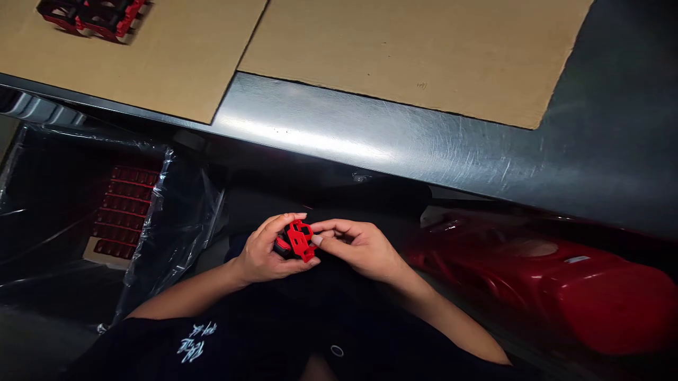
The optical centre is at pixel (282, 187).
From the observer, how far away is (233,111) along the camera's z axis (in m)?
0.240

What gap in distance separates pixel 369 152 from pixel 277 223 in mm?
175

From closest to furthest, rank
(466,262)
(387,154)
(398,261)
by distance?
(398,261) < (387,154) < (466,262)

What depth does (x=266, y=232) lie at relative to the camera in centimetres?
20.4

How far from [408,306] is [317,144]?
295mm

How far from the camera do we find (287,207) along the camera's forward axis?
0.718 m

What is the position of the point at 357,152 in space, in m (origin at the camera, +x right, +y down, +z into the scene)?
(0.102, -0.063, 0.229)

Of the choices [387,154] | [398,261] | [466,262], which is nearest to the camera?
[398,261]

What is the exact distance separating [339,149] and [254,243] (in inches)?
7.89

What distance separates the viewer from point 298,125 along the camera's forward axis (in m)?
0.234

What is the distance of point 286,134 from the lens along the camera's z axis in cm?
23.5

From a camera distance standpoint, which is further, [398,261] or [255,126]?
[255,126]

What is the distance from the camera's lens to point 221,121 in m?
0.241

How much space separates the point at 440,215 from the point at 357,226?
1.200 metres

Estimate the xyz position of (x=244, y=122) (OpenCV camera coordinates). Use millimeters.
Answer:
(-56, -123, 239)

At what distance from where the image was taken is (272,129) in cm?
23.6

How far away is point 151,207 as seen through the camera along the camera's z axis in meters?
0.354

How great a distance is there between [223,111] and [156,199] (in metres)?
0.276

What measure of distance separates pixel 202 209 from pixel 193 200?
65mm

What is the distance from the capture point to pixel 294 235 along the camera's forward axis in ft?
0.673

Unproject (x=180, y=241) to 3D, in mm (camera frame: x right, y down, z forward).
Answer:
(-291, 206, 473)

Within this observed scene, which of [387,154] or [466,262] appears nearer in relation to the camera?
[387,154]
